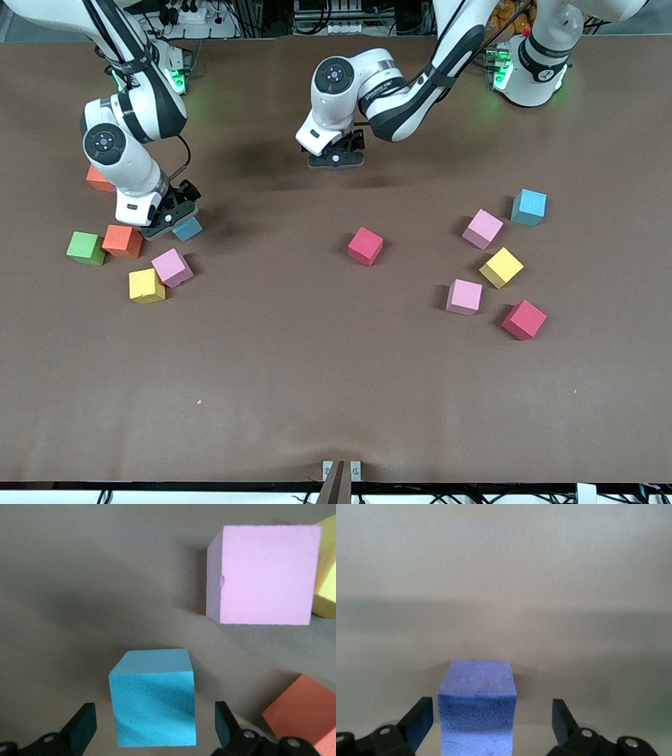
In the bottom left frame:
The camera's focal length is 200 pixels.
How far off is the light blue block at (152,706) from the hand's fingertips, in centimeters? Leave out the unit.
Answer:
2.6
